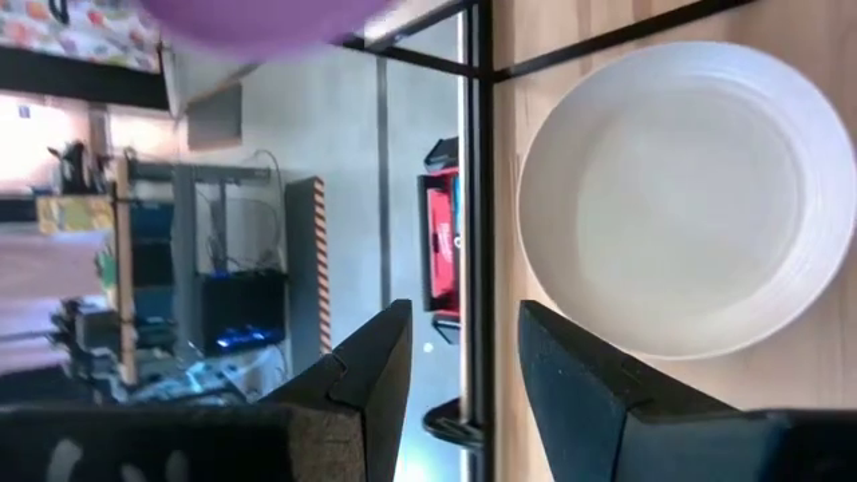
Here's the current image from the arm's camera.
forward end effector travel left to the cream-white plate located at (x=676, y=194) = 19 centimetres
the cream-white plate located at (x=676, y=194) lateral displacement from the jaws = Right by 15 centimetres
